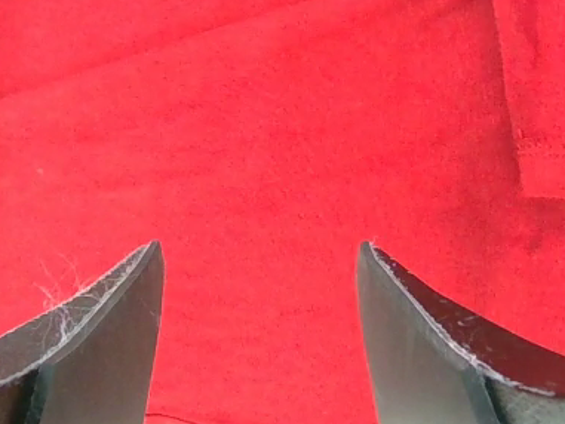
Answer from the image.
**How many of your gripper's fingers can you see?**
You can see two gripper fingers.

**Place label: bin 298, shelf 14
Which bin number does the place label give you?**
The label gives bin 298.

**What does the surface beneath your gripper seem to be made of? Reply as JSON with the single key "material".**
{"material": "fabric"}

**From where the camera stands, is pixel column 380, row 65 or pixel column 63, row 263 closer?**
pixel column 380, row 65

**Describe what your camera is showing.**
Two dark grey gripper fingers reach in from the bottom corners over a red cloth with a few soft creases and a folded-over part at the upper right.

